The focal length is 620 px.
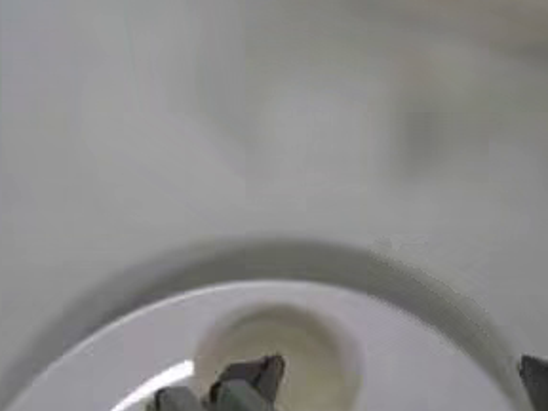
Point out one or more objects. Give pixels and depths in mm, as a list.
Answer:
- plate (99,383): 309 mm

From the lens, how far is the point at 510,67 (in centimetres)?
33.3

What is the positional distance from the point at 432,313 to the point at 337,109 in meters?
0.119

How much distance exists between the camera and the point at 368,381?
12.19 inches

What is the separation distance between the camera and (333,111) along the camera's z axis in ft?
1.094

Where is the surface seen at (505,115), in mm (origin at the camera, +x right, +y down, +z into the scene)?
(128, -50, 330)

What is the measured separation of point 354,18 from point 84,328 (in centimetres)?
21.3

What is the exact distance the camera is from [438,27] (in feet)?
1.109

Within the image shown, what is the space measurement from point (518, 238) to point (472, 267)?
30 millimetres

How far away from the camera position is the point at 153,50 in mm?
341

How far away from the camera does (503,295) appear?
31.6 cm

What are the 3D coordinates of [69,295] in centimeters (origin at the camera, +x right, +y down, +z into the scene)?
(-9.8, 4.5, 32.4)

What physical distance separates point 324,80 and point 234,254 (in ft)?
0.339

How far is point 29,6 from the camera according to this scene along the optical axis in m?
0.345

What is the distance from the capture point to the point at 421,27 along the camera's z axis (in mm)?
338
